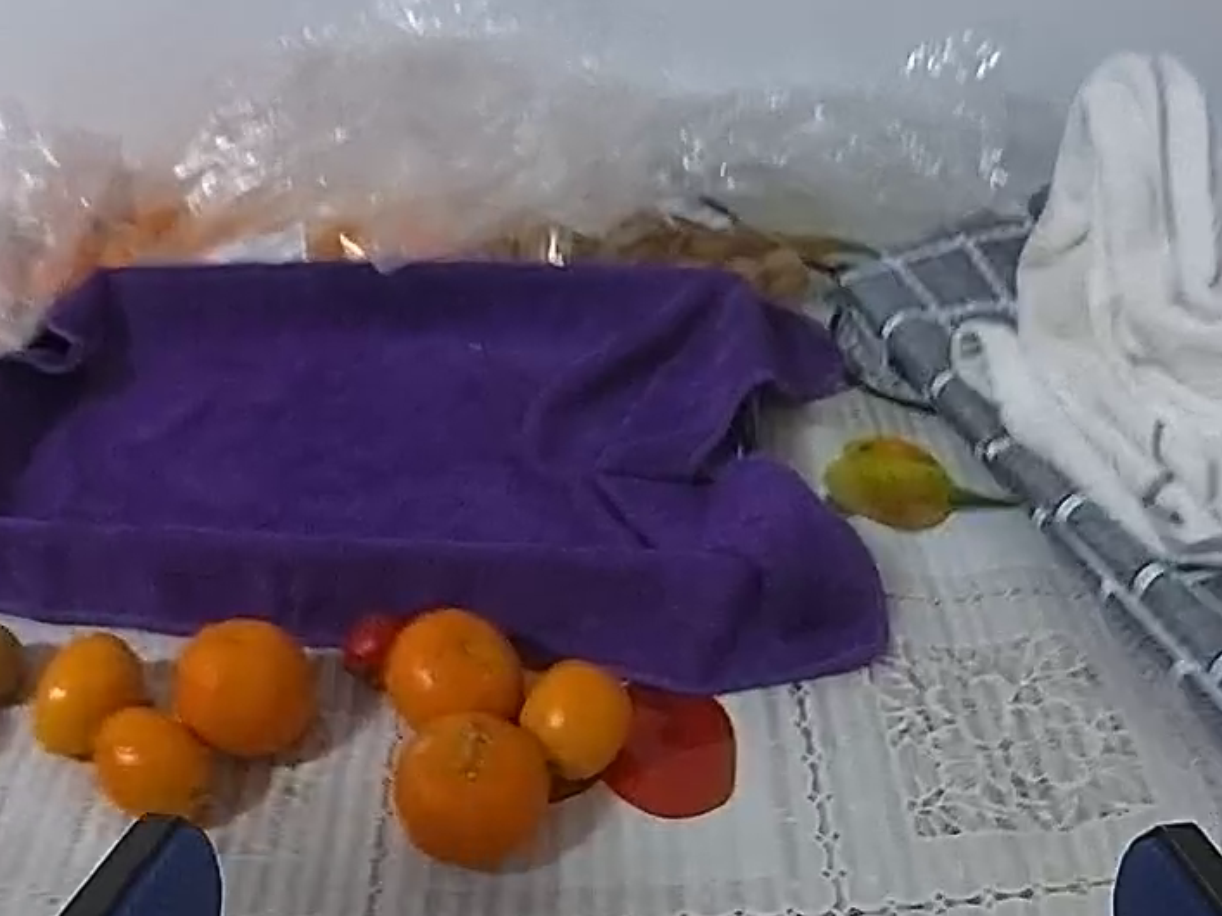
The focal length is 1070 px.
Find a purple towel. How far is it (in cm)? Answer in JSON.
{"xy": [313, 450], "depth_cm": 40.9}
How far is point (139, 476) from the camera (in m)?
0.394
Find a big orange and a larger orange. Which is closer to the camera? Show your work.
Big orange: pixel (467, 778), depth ≈ 25.9 cm
Larger orange: pixel (448, 661), depth ≈ 28.9 cm
Compare the depths: 25.9 < 28.9
Closer to the camera: big orange
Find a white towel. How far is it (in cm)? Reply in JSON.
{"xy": [1215, 412], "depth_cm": 33.7}
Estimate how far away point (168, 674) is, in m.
0.314
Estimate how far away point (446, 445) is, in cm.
41.4
